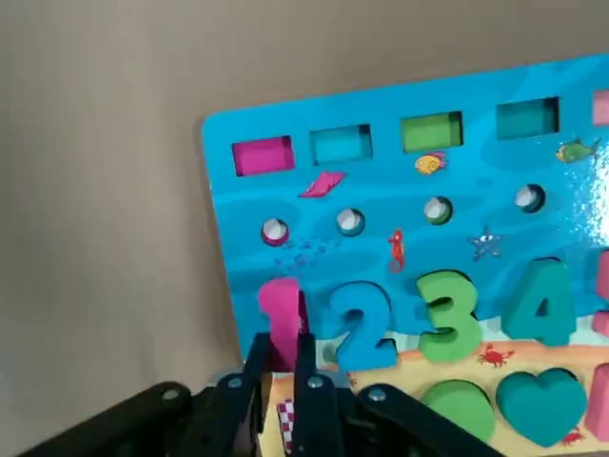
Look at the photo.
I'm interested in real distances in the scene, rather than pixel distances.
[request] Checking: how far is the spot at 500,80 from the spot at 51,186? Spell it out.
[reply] one hundred ninety-eight millimetres
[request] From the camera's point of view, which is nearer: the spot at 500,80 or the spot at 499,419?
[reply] the spot at 500,80
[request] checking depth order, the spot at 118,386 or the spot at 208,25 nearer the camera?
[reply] the spot at 208,25
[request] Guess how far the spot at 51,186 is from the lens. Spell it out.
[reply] one hundred sixty-six millimetres
